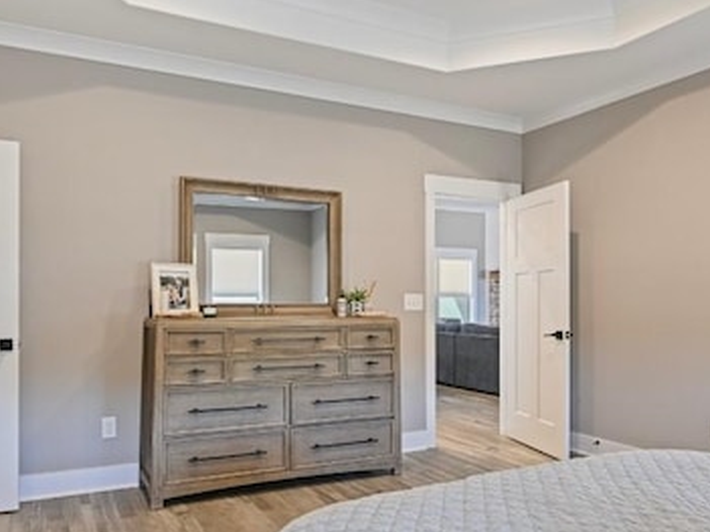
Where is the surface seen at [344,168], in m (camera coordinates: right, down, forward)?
(-0.08, -0.67, 4.27)

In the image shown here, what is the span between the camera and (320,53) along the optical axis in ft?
12.1

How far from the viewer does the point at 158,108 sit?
3.63 meters

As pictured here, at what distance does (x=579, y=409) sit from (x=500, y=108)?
92.3 inches

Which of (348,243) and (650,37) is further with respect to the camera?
(348,243)

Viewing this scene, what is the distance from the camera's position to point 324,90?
418 cm

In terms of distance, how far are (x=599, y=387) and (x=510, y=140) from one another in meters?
2.07

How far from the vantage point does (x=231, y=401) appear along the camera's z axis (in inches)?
129

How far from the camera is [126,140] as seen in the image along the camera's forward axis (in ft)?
11.6

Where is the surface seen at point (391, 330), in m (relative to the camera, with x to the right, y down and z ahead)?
(0.22, 0.42, 3.84)

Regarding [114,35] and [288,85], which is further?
[288,85]

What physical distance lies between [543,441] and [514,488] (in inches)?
127

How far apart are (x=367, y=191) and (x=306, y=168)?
1.63 feet

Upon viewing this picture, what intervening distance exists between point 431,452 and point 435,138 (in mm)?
2348

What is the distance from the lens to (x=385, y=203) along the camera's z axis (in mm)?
4429

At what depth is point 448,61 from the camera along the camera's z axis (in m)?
4.04

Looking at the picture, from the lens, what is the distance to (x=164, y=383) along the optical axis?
10.2ft

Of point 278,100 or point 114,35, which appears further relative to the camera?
point 278,100

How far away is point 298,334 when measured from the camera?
11.6 feet

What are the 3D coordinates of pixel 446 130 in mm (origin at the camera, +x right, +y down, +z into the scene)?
(682, -1029, 4735)

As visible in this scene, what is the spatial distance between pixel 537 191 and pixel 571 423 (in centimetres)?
174
